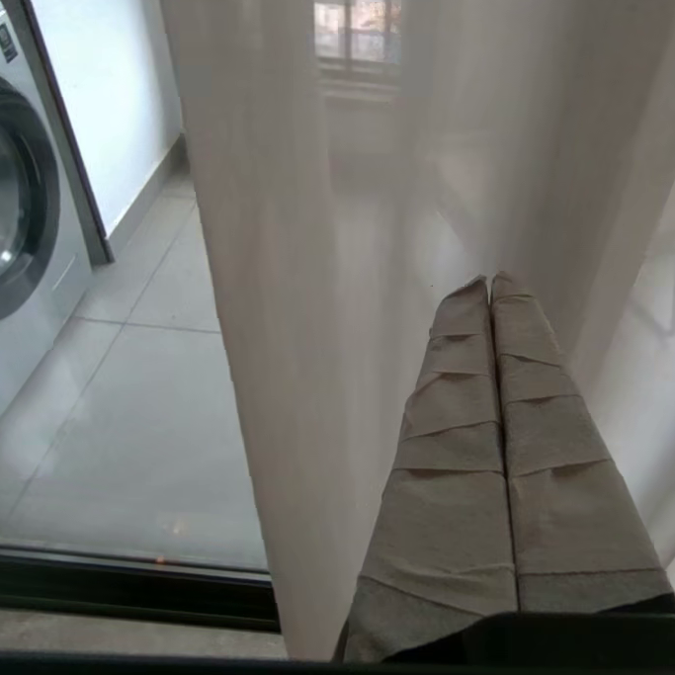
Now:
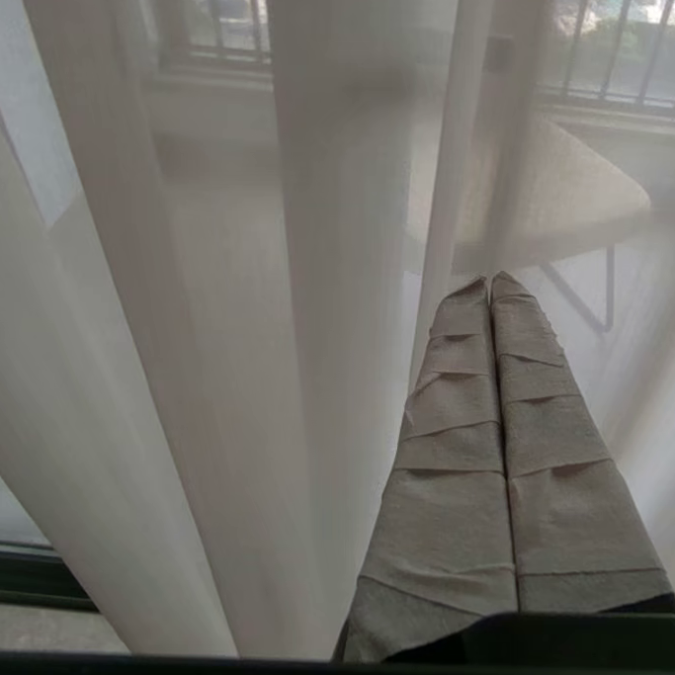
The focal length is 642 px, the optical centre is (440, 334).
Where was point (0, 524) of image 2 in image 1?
[92, 536]
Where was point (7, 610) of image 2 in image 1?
[111, 623]
